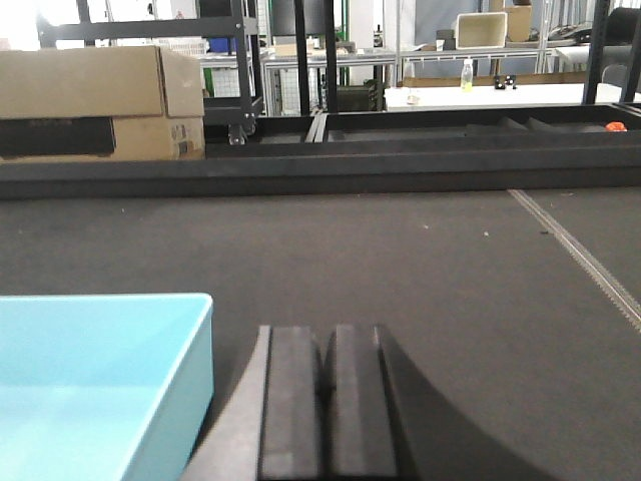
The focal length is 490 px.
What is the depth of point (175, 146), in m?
1.033
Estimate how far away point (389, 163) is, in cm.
94.9
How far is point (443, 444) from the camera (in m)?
0.073
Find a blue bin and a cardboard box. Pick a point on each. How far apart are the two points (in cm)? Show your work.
Blue bin: pixel (107, 375), depth ≈ 48.8 cm
Cardboard box: pixel (118, 102), depth ≈ 96.7 cm
Gap in the image plane ≈ 42.8 cm
Depth gap = 96.7 - 48.8 = 47.9 cm
Total distance = √(gap in the image plane² + depth gap²) = √(42.8² + 47.9²) = 64.2 cm
